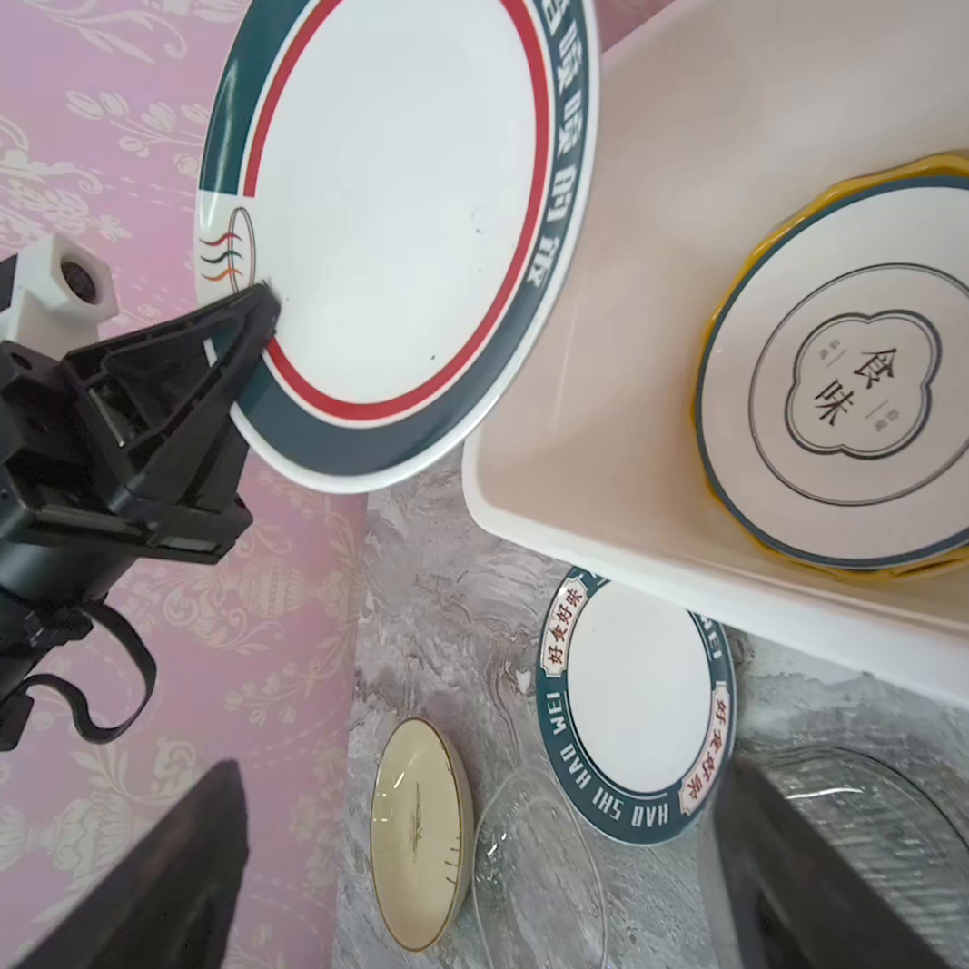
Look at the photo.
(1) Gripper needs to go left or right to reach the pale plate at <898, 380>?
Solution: right
